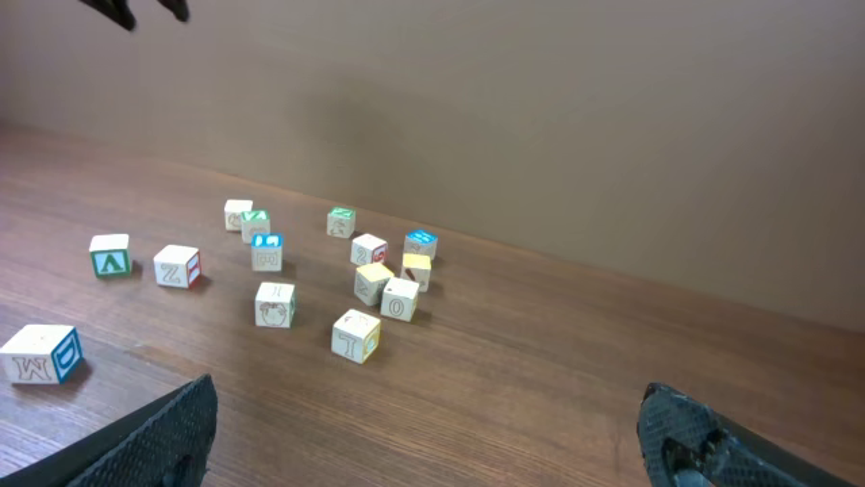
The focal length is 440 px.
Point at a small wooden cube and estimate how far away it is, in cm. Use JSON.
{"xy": [41, 353], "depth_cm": 28.7}
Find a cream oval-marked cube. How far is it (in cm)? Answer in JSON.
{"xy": [400, 290], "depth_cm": 42.3}
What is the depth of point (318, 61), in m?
0.607
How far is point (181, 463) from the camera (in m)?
0.082
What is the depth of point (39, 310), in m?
0.367
